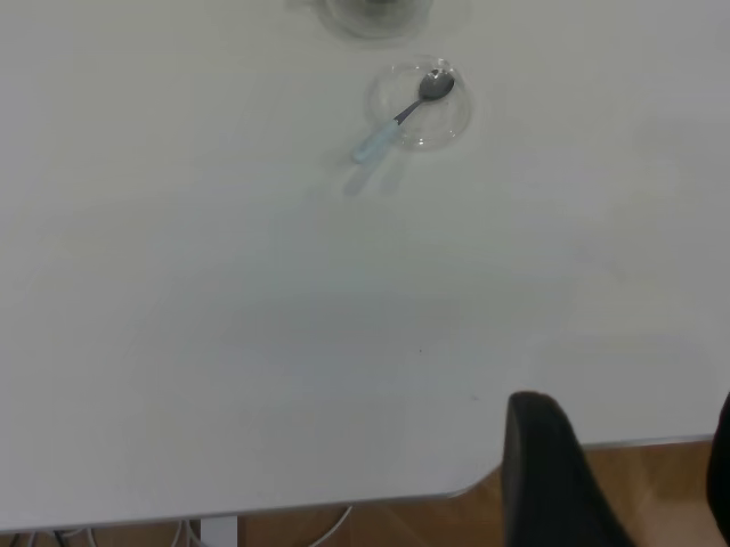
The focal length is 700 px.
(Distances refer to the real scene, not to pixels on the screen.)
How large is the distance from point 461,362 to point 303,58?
0.968 feet

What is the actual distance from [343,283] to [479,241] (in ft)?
0.35

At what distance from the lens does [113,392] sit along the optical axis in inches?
18.18

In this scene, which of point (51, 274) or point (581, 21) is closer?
point (51, 274)

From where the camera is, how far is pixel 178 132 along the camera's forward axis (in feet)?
1.82

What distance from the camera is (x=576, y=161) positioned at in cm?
55.6

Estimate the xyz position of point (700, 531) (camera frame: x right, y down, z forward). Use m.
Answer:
(0.630, 0.482, 1.356)

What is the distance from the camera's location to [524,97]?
0.58m

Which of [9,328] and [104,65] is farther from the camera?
[104,65]

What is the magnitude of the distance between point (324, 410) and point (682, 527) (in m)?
1.16

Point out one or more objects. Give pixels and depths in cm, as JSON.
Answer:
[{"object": "wooden floor", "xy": [435, 523], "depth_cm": 131.3}, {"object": "spoon", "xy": [398, 114], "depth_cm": 57.0}]

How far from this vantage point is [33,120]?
554mm

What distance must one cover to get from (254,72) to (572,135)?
265mm

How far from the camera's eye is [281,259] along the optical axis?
509mm

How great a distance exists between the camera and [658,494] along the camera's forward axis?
1.39 meters

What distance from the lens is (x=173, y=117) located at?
0.56 metres

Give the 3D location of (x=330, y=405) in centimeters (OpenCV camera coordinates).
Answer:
(-2.8, 8.2, 46.2)
